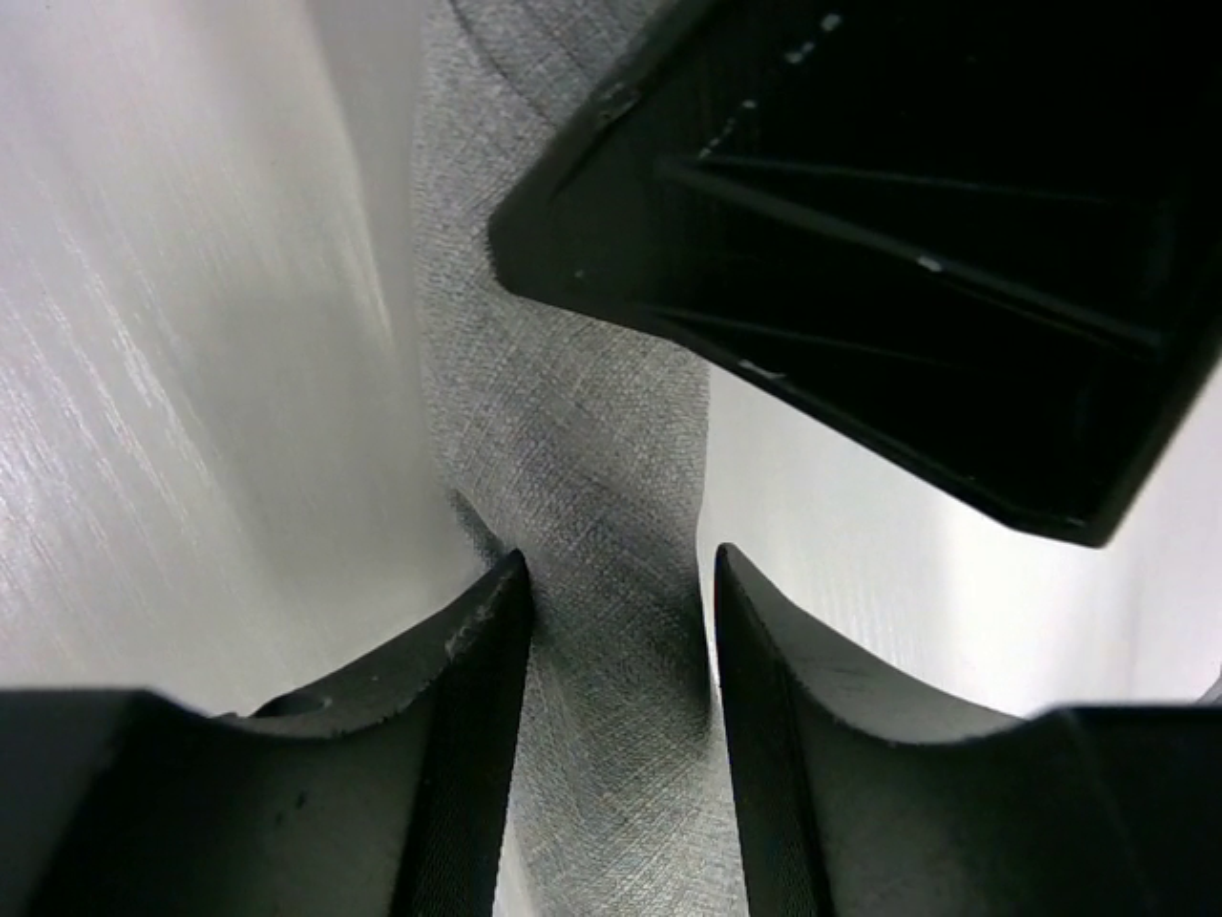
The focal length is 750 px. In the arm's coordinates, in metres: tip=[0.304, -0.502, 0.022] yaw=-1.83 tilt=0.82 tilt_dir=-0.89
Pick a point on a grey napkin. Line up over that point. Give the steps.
Grey napkin: at (566, 419)
Going straight down, the gripper lands at: (613, 555)
Gap right in the image: about -0.015 m
Gap up in the image: about 0.031 m
Image right, in the arm's axes = (cos(yaw), sin(yaw)) = (cos(-1.83), sin(-1.83)) = (-0.256, -0.967)
Image up, in the arm's axes = (-sin(yaw), cos(yaw)) = (0.967, -0.256)
Move = gap right * image right + gap up * image up = -0.015 * (-0.256, -0.967) + 0.031 * (0.967, -0.256) = (0.034, 0.007) m
Target = tip + move = (0.304, -0.502) + (0.034, 0.007) = (0.338, -0.495) m
Length of the move = sqrt(0.034^2 + 0.007^2) = 0.035 m
Lined up already (within 0.02 m)? 0.035 >= 0.02, so no
